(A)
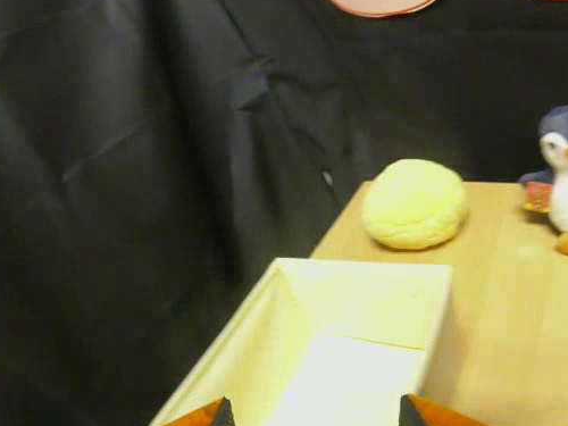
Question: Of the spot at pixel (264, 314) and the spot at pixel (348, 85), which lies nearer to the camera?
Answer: The spot at pixel (264, 314).

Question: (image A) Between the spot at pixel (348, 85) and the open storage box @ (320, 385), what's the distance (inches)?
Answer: 30.6 in.

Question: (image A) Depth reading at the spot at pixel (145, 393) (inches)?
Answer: 24.8 in.

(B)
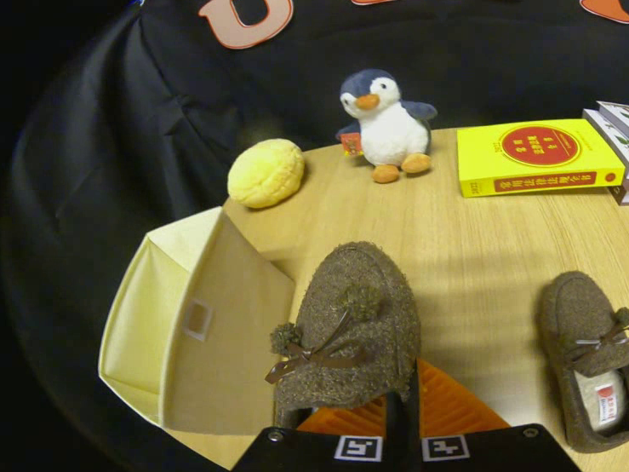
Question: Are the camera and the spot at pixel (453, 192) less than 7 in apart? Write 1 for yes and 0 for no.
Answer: 0

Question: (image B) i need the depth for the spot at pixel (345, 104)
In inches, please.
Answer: 16.7 in.

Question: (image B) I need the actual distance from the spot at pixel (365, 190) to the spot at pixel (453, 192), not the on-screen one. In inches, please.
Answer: 6.2 in.

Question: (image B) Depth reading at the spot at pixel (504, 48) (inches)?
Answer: 14.4 in.

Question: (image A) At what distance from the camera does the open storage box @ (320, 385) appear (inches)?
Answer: 15.7 in.

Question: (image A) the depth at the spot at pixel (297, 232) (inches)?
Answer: 41.4 in.

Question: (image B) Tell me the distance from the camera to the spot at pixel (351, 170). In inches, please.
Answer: 21.6 in.

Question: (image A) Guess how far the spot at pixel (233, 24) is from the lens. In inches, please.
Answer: 32.6 in.

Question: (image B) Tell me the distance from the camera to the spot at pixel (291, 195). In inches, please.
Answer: 23.0 in.

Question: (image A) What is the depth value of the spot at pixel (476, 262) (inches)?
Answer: 19.2 in.

